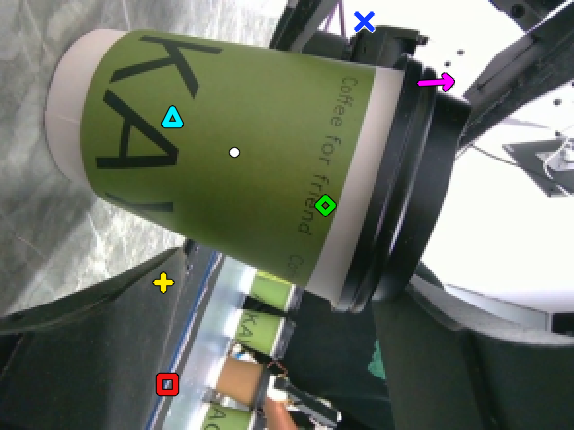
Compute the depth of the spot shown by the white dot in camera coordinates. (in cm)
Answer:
9.5 cm
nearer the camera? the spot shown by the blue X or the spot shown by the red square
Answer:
the spot shown by the red square
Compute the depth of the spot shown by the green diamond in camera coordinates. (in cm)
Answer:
9.2 cm
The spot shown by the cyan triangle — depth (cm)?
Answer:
9.8 cm
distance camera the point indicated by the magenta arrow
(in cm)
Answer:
37.7 cm
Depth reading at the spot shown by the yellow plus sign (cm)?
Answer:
13.1 cm
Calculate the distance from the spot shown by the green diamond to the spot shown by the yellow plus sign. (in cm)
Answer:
7.3 cm
